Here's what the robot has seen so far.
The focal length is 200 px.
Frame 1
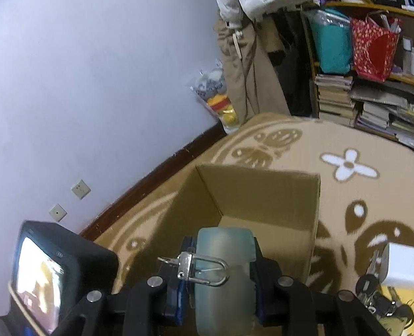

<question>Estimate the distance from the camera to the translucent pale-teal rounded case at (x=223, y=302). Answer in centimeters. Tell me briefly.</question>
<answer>Approximately 7.7 centimetres.</answer>
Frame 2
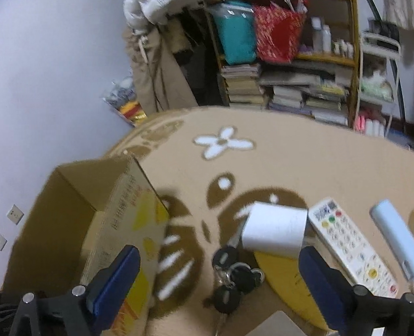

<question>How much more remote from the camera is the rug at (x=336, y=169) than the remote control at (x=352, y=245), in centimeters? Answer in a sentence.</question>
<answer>The rug at (x=336, y=169) is farther by 9.6 centimetres.</answer>
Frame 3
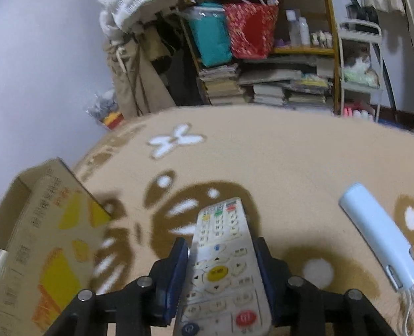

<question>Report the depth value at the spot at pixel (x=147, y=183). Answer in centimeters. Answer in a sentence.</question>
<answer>I'd estimate 26.5 centimetres.</answer>
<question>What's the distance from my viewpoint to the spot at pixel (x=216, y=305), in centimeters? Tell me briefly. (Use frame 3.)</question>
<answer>Looks like 7.0 centimetres.</answer>
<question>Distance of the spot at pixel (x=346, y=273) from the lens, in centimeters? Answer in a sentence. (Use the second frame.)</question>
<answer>That's 15.6 centimetres.</answer>
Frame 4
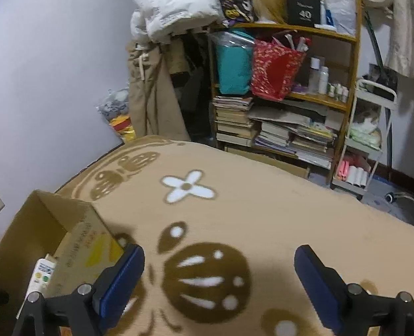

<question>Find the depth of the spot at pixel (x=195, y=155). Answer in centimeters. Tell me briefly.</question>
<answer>Estimated at 46.0 centimetres.</answer>
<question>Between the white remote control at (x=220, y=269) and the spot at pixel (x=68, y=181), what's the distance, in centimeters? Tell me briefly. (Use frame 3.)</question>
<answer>Somewhere around 18.2 centimetres.</answer>
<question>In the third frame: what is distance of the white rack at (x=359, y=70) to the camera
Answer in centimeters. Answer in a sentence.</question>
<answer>It's about 61.3 centimetres away.</answer>
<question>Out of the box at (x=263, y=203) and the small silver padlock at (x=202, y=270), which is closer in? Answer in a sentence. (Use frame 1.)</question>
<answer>The small silver padlock is closer.</answer>
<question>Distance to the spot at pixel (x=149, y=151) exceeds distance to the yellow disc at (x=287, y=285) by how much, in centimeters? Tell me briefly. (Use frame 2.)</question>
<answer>24.6 centimetres.</answer>
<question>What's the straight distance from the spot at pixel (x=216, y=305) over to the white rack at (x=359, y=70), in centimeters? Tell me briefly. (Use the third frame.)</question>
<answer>Roughly 96.4 centimetres in a straight line.</answer>
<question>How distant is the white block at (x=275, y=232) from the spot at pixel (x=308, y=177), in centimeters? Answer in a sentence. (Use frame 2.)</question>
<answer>My estimate is 11.5 centimetres.</answer>
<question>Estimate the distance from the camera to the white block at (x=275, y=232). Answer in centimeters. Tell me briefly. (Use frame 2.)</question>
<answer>18.5 centimetres or so.</answer>
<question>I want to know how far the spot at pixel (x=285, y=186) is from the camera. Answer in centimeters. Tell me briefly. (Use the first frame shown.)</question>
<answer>19.7 centimetres, roughly.</answer>
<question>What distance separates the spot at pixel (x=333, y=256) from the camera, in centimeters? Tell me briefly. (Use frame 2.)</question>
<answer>Close to 17.4 centimetres.</answer>
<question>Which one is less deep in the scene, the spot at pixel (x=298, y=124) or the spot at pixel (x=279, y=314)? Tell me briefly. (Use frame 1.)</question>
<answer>the spot at pixel (x=279, y=314)</answer>
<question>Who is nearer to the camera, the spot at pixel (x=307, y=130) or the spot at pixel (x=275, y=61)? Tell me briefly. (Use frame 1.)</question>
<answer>Going with the spot at pixel (x=307, y=130).</answer>
